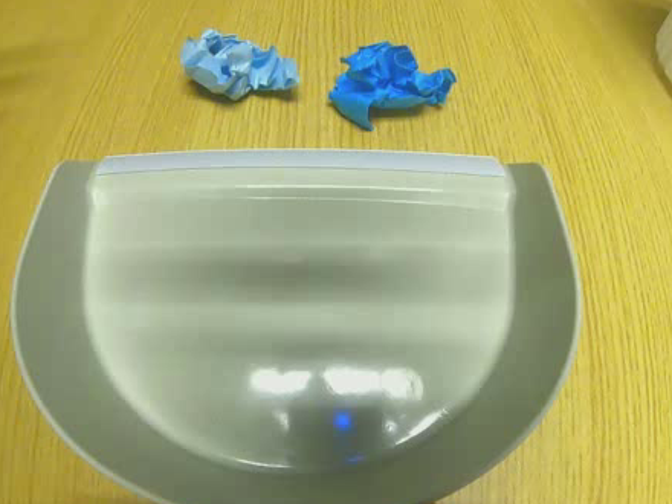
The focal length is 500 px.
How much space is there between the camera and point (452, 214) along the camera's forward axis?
17.0 cm

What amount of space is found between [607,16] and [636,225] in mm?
203

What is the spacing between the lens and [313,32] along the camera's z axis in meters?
0.23

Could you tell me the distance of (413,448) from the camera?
0.463ft

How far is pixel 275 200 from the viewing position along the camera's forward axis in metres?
0.17

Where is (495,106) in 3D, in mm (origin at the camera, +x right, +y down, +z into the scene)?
(76, -80, 215)

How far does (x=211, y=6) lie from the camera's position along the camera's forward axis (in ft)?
0.80

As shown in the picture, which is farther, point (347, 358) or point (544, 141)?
point (544, 141)

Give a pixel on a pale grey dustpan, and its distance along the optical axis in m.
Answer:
(295, 321), 0.156 m

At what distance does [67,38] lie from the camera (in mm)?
232

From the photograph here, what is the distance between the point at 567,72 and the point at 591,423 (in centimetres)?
20.4

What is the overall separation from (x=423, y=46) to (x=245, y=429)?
8.64 inches

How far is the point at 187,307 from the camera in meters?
0.16

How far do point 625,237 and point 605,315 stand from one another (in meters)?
0.04

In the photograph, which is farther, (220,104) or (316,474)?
(220,104)

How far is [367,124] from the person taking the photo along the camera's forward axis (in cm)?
20.1

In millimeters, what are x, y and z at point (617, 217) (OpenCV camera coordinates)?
(125, -20, 191)
